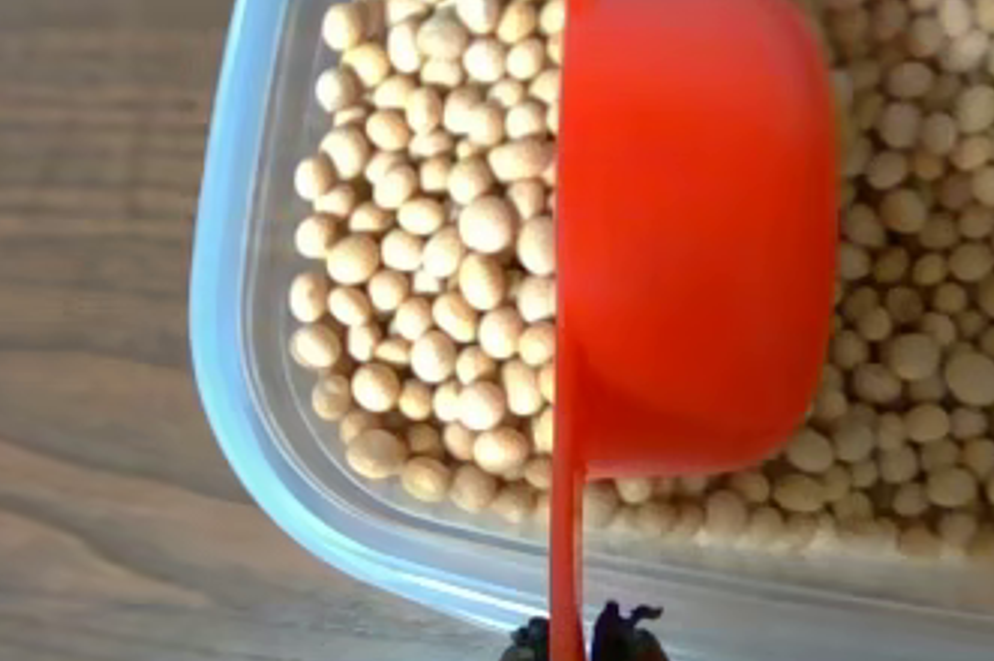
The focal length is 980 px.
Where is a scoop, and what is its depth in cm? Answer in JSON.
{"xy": [695, 106], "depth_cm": 9.8}
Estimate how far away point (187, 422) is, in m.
0.214
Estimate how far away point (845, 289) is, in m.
0.155
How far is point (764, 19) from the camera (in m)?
0.105
